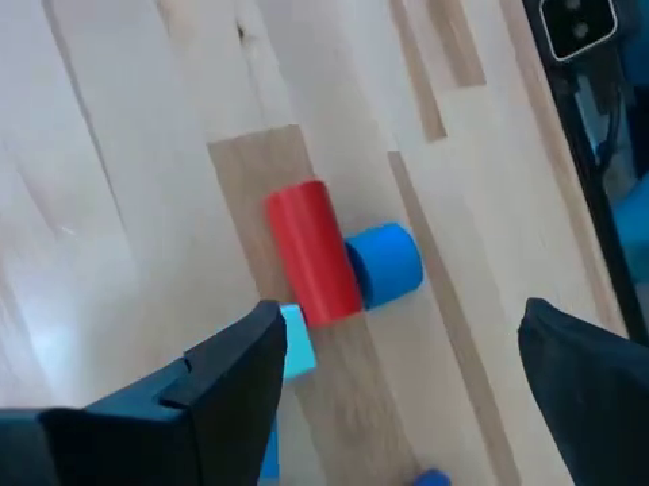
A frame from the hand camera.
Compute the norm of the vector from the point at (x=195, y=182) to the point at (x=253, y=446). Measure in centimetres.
14.2 centimetres.
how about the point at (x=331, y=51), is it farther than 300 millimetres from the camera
No.
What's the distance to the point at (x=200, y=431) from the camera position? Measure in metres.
0.063 metres.
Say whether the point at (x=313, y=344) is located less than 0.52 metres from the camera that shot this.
Yes.
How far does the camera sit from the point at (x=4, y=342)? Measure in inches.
6.8 inches.
